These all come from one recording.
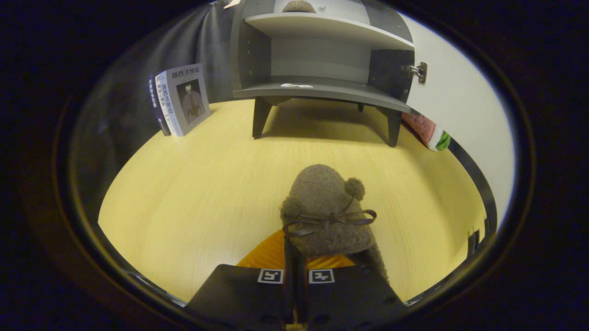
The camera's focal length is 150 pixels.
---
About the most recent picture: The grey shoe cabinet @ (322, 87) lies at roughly 23.8 cm from the camera.
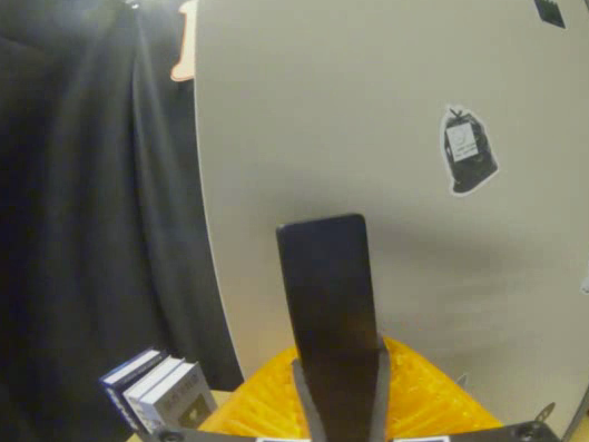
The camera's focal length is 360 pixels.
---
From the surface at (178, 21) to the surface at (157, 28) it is 7.3 cm.
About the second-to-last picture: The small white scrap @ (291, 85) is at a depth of 24.1 cm.
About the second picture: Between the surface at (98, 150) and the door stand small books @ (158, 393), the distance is 67.1 cm.
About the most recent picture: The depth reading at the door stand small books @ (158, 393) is 46.4 cm.
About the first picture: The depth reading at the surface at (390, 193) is 22.5 cm.
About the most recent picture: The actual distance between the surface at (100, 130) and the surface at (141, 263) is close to 40.7 cm.
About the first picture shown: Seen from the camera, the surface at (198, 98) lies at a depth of 34.6 cm.
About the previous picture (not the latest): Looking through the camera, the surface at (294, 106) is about 45.9 cm away.
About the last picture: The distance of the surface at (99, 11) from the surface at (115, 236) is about 71.8 cm.
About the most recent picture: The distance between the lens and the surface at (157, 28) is 89.6 cm.
